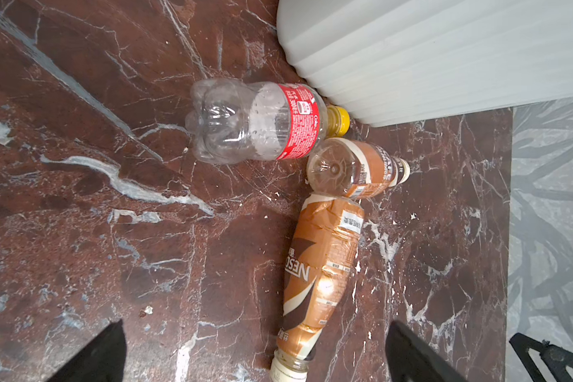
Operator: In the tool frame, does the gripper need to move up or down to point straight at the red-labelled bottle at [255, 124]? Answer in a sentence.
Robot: In the end effector's frame, the vertical direction toward the red-labelled bottle at [255, 124] is up.
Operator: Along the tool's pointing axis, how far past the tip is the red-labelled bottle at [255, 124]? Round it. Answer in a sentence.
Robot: Ignoring sideways offset, the red-labelled bottle at [255, 124] is ahead of the fingertips along the tool axis by 0.14 m.
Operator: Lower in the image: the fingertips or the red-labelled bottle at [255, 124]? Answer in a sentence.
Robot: In the image, the fingertips appear lower than the red-labelled bottle at [255, 124].
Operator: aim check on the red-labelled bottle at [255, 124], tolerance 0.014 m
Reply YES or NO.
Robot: NO.
